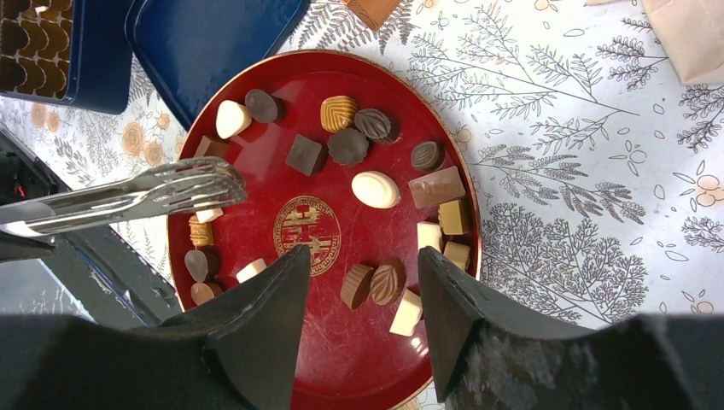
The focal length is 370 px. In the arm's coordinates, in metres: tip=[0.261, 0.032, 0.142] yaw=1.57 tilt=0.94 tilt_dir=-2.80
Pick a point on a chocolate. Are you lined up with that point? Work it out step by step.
Chocolate: pixel (347, 144)
Where the gripper would land if lowered straight down: (437, 234)
Gap right in the picture ≈ -0.068 m
Gap up in the picture ≈ 0.067 m
Picture right, in the arm's axes = (cos(yaw), sin(yaw)) = (cos(1.57), sin(1.57)) = (0.001, 1.000)
Picture up, in the arm's axes = (-sin(yaw), cos(yaw)) = (-1.000, 0.001)
Move = gap right × picture right + gap up × picture up = -0.068 × (0.001, 1.000) + 0.067 × (-1.000, 0.001) = (-0.067, -0.068) m
New position = tip + move = (0.261, 0.032) + (-0.067, -0.068) = (0.194, -0.036) m
Distance to move = √((-0.067)² + (-0.068)²) = 0.095 m
Lined up (within 0.02 m)? 0.095 ≥ 0.02, so no
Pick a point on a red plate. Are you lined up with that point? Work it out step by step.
Red plate: pixel (363, 366)
Where the gripper would land if lowered straight down: (437, 234)
Gap right in the picture ≈ -0.067 m
Gap up in the picture ≈ -0.112 m
Picture right, in the arm's axes = (cos(yaw), sin(yaw)) = (cos(1.57), sin(1.57)) = (0.001, 1.000)
Picture up, in the arm's axes = (-sin(yaw), cos(yaw)) = (-1.000, 0.001)
Move = gap right × picture right + gap up × picture up = -0.067 × (0.001, 1.000) + (-0.112) × (-1.000, 0.001) = (0.112, -0.067) m
New position = tip + move = (0.261, 0.032) + (0.112, -0.067) = (0.373, -0.035) m
Distance to move = √(0.112² + (-0.067)²) = 0.131 m
Lined up (within 0.02 m)? 0.131 ≥ 0.02, so no
